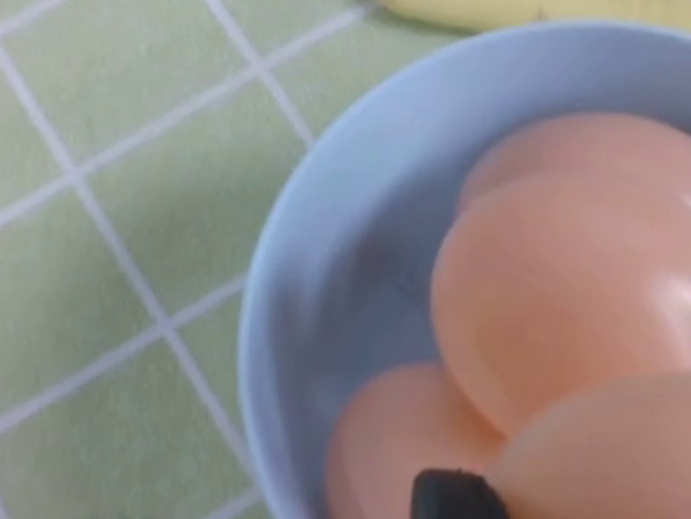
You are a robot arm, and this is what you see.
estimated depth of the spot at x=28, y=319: 240 mm
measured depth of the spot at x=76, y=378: 235 mm
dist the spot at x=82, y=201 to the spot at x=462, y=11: 96 mm
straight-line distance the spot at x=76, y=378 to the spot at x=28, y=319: 18 mm
